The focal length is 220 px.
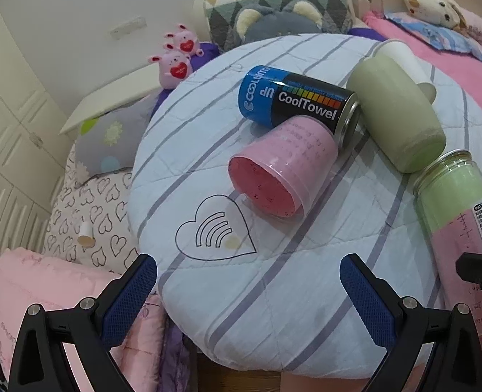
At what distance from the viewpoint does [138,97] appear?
0.934m

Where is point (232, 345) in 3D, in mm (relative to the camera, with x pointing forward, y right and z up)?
(140, -7, -112)

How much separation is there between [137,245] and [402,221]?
0.828ft

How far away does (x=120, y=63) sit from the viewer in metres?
1.090

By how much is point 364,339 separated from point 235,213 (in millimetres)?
146

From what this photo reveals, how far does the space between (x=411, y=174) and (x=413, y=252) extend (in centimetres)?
7.9

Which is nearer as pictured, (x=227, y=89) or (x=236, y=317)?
(x=236, y=317)

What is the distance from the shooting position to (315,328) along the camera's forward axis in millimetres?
128

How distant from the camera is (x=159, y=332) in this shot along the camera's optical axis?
0.440m

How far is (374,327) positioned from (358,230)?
10.2cm

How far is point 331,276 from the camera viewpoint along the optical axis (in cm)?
14.4

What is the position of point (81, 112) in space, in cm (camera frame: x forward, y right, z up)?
(110.6, -105.4, 54.1)

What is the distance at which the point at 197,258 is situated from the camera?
0.176 meters

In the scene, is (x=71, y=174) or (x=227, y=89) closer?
(x=227, y=89)

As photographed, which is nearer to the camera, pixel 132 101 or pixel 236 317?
pixel 236 317

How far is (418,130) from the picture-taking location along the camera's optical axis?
130 millimetres

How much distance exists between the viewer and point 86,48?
935mm
